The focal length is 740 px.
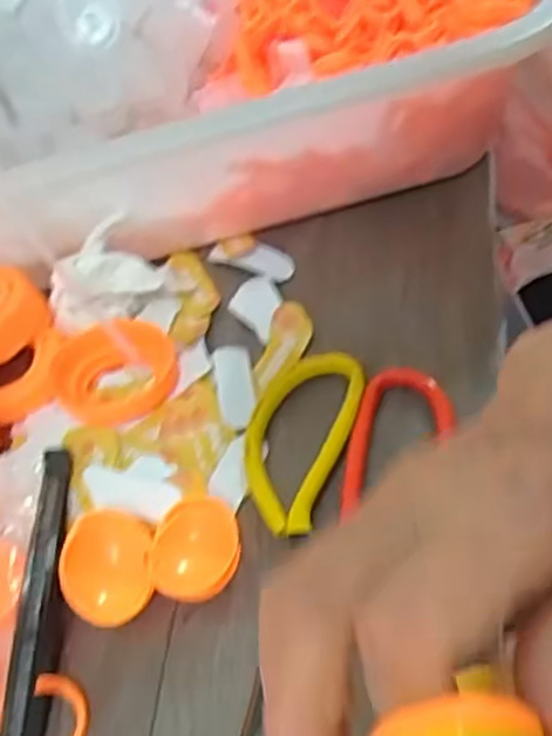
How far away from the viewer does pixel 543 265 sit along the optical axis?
637 millimetres

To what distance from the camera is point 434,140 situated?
38.1cm

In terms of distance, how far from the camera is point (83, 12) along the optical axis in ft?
1.371

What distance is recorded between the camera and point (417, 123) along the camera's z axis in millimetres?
365

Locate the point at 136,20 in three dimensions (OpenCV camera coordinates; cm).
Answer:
(-7.0, -17.5, 42.4)

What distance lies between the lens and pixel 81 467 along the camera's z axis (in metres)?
0.339

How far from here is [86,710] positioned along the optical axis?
0.276 meters

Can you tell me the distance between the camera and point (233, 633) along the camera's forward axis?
28.5cm

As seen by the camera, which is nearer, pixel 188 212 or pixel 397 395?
pixel 397 395

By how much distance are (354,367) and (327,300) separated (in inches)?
2.00

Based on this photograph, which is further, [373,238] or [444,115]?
[373,238]

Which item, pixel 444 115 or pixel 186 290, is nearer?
pixel 444 115

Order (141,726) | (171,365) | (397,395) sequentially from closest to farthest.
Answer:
(141,726) → (397,395) → (171,365)

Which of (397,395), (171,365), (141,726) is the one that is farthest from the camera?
(171,365)

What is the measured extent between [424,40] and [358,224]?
0.090 m

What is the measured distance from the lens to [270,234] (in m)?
0.415

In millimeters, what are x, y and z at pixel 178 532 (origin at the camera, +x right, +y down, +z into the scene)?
(-40, 68, 302)

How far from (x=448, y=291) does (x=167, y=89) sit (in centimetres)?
19.0

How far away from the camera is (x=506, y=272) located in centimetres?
62.4

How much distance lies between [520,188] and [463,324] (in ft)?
1.255

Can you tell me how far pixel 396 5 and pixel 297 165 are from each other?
9.7 cm

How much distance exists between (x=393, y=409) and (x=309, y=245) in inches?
4.68

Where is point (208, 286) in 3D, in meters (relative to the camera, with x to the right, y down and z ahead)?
(-0.035, -0.040, 0.405)
